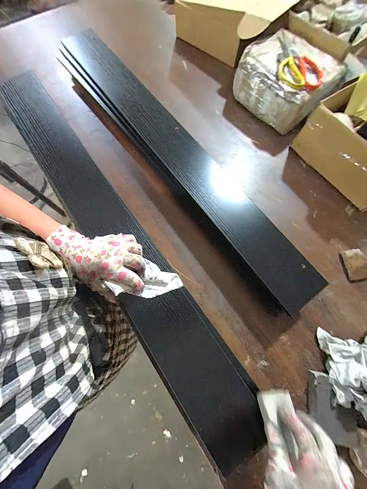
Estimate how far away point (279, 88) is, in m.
0.468
